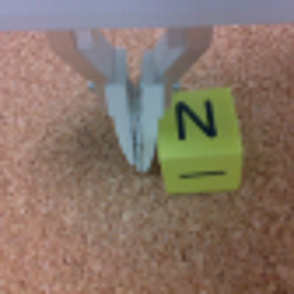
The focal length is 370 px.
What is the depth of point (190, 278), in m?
0.159
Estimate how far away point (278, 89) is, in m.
0.200
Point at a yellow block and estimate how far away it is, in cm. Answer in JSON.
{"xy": [201, 148], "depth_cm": 15.1}
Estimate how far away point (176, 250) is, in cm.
16.6
